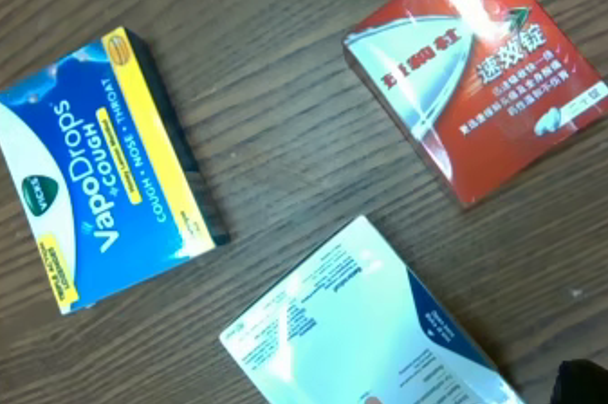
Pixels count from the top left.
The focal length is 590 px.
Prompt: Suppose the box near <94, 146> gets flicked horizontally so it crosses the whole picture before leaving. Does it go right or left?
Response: Right.

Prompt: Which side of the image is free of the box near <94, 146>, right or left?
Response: Right.

